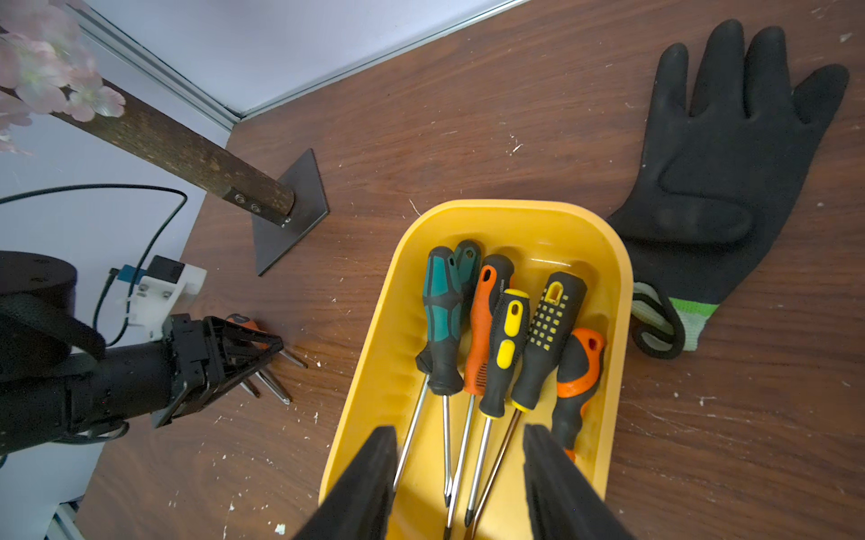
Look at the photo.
Query: How far in front of the end effector tip, along its axis, is the storage box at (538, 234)?
Result: 5.8 inches
Query: what correction lines the end effector up with the black glove? horizontal and vertical
Result: right 7.0 inches / up 1.8 inches
Query: Up or down in the image to point at the storage box?
Result: up
Query: Is the storage box leftwards compared to the claw? Answer yes or no.
Result: no
